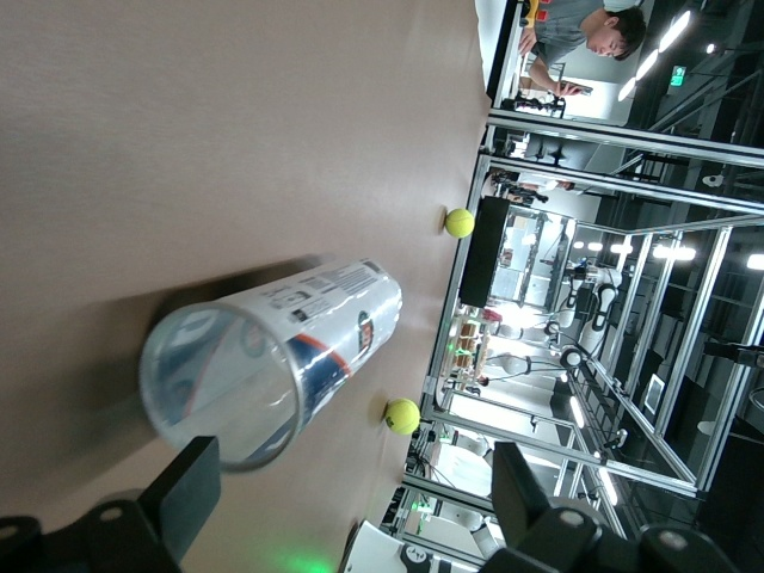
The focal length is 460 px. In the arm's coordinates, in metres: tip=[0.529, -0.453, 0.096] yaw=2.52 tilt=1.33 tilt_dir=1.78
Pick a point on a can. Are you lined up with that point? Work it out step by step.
Can: pixel (240, 369)
Going straight down, the gripper lands at: (115, 388)
Gap right in the picture ≈ 0.037 m
Gap up in the picture ≈ -0.024 m (measured in the arm's xy plane; from this camera angle, the point appears above the landing spot)
Picture right, in the arm's axes = (cos(yaw), sin(yaw)) = (cos(2.52), sin(2.52)) = (-0.813, 0.582)
Picture up, in the arm's axes = (-sin(yaw), cos(yaw)) = (-0.582, -0.813)
Move = gap right × picture right + gap up × picture up = 0.037 × (-0.813, 0.582) + (-0.024) × (-0.582, -0.813) = (-0.016, 0.041) m
New position = tip + move = (0.529, -0.453) + (-0.016, 0.041) = (0.513, -0.412) m
Distance to move = √((-0.016)² + 0.041²) = 0.044 m
Lined up (within 0.02 m)? 0.044 ≥ 0.02, so no
